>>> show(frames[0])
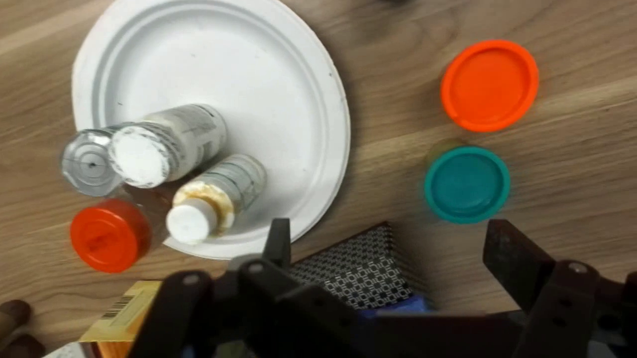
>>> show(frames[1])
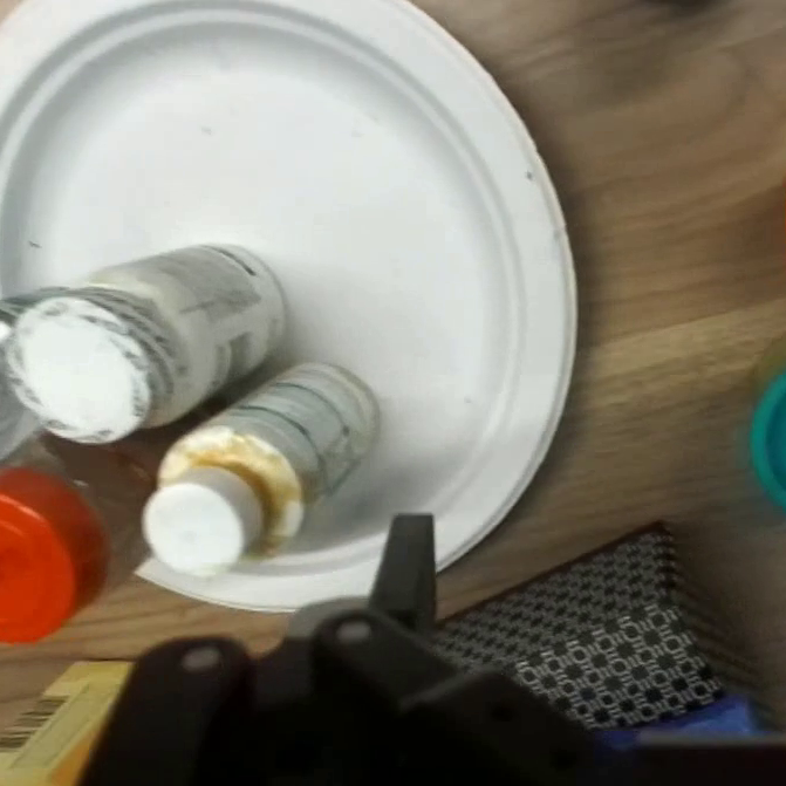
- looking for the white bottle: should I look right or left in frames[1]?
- Left.
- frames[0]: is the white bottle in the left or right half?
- Left.
